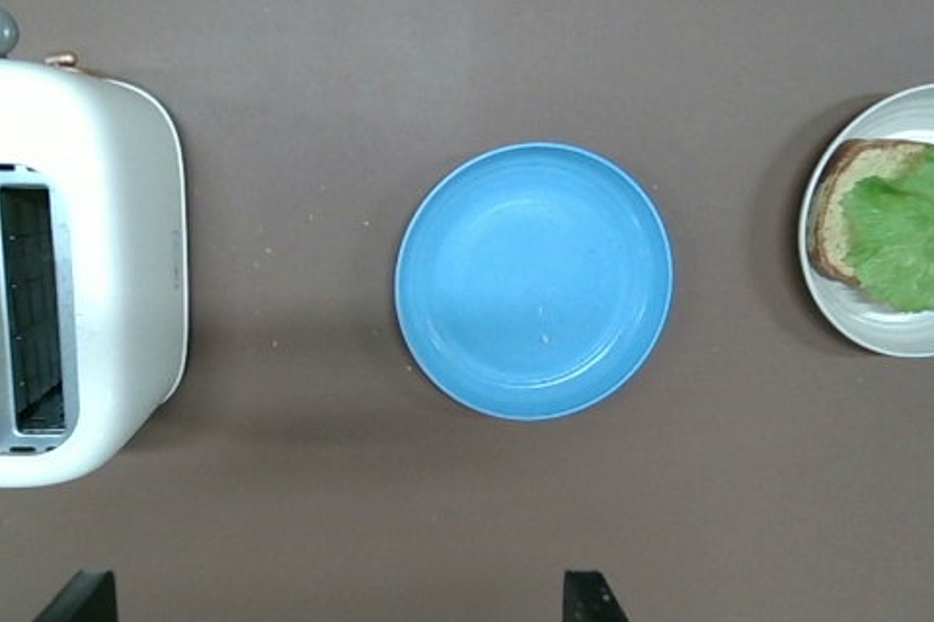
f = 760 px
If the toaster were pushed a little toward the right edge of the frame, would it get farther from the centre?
no

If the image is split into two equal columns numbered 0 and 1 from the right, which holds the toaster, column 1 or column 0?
column 1

